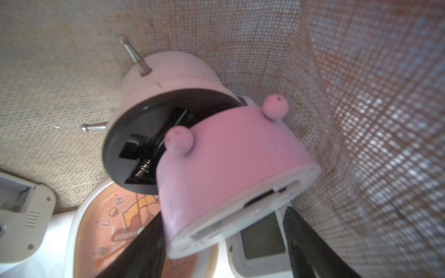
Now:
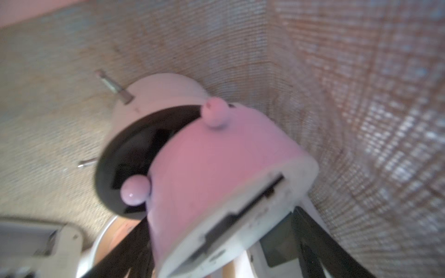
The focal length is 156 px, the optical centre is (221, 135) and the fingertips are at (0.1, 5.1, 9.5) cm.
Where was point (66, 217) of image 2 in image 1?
[42, 177]
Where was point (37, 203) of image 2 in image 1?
[16, 154]
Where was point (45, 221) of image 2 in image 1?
[18, 176]
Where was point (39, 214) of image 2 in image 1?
[14, 166]
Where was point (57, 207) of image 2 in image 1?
[36, 163]
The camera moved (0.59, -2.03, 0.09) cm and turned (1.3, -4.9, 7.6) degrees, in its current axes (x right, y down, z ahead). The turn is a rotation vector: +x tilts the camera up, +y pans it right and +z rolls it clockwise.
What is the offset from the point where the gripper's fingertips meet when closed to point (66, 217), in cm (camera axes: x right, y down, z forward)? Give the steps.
In image 1: (42, 177)
Lens distortion: small, but non-square pixels can throw off triangulation
Depth by eye ≈ 16.4 cm
Right of the camera ≈ -16.3 cm
Down from the camera ≈ 8.1 cm
From the fingertips = (right, down, depth) - fingertips = (-16.3, 8.1, 16.4) - (0.1, 5.1, 9.5) = (-16.4, 3.0, 6.9) cm
Between the fingers? no
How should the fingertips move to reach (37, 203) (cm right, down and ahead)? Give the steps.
In image 1: (16, 154)
Lens distortion: small, but non-square pixels can throw off triangulation
Depth by eye ≈ 14.8 cm
Right of the camera ≈ -17.5 cm
Down from the camera ≈ 6.0 cm
From the fingertips = (right, down, depth) - fingertips = (-17.5, 6.0, 14.8) - (0.1, 5.1, 9.5) = (-17.6, 0.9, 5.3) cm
Between the fingers? no
